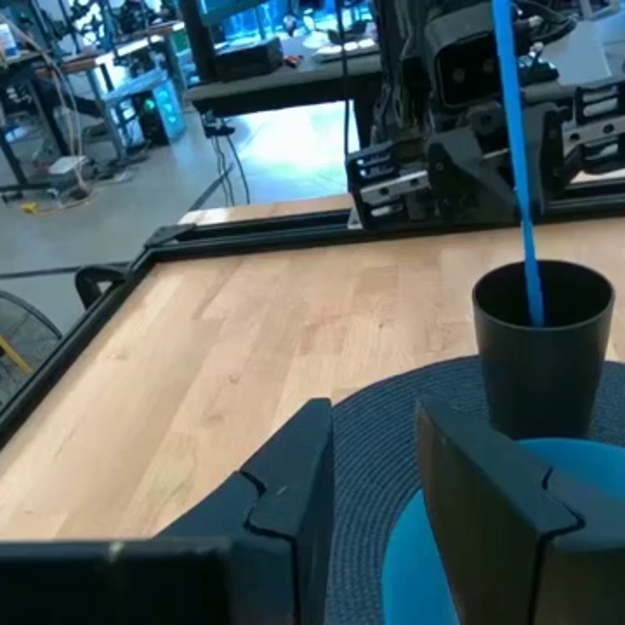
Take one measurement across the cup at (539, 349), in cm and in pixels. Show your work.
Real size ≈ 6.5 cm
Opposite edges: (479, 351), (604, 347)
Size in the image = sqrt((604 - 479)^2 + (351 - 347)^2) = 125 px
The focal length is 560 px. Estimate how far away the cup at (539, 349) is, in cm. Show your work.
Depth = focal length * real size / size in the image = 560 * 6.5 / 125 = 29.1 cm
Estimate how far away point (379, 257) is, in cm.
67.6
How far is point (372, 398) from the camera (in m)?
0.46
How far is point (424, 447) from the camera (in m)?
0.10
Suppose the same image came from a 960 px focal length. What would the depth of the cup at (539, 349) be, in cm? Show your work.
Depth = focal length * real size / size in the image = 960 * 6.5 / 125 = 49.9 cm
